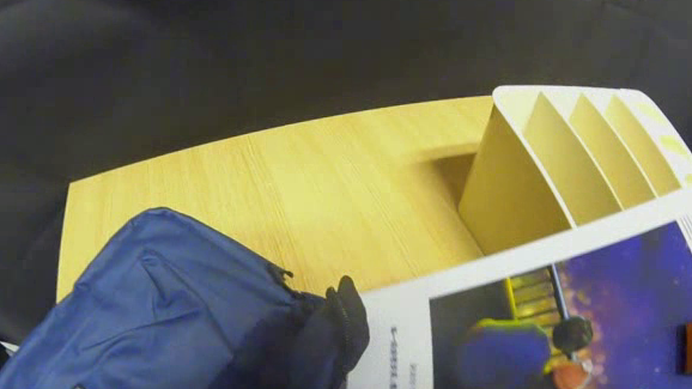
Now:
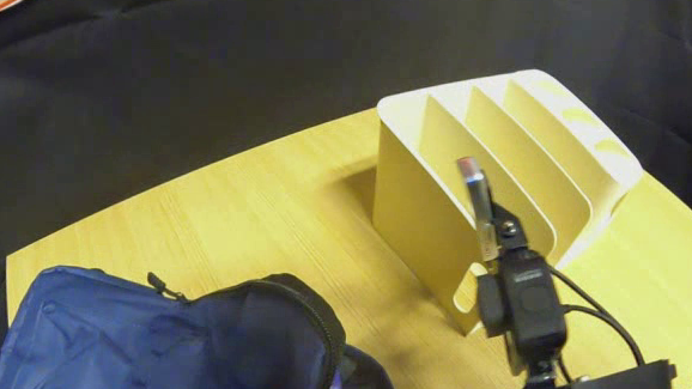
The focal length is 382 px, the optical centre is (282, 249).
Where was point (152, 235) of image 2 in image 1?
[230, 183]
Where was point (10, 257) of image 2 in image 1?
[73, 185]
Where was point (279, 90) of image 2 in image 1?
[385, 61]
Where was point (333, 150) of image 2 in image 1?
[425, 130]
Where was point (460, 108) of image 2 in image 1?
[568, 112]
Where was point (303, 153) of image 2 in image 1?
[394, 128]
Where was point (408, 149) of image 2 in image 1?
[520, 140]
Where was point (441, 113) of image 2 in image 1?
[551, 113]
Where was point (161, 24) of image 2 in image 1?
out of view
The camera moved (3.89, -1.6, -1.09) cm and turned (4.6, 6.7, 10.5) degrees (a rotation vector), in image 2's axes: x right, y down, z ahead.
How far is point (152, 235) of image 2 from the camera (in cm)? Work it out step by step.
Match in image 1: (230, 183)
Lens distortion: too large to triangulate
Depth by eye ≈ 50.8 cm
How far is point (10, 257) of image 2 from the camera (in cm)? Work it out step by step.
Match in image 1: (73, 185)
Lens distortion: too large to triangulate
Depth by eye ≈ 51.0 cm
